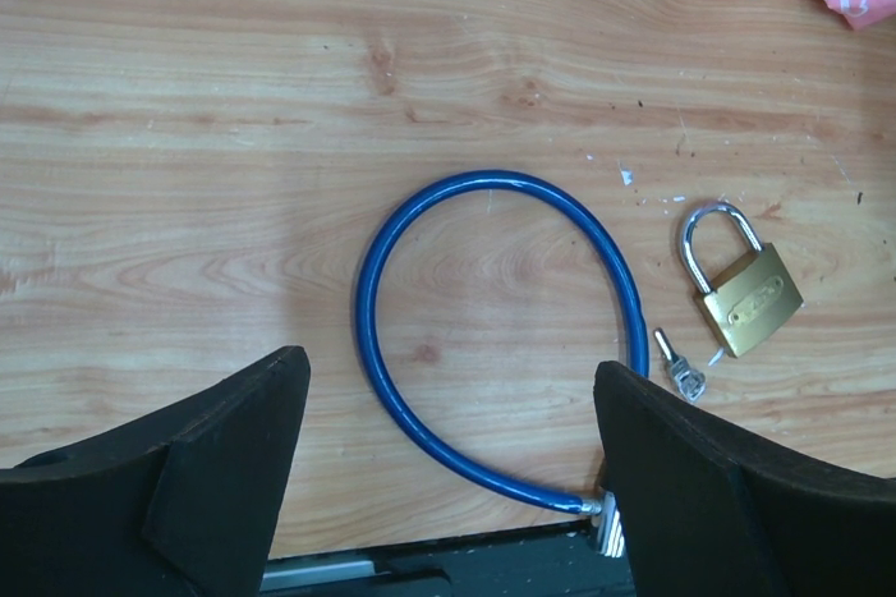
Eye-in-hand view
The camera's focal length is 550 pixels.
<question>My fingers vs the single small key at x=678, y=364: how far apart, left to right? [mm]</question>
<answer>right by 150</answer>
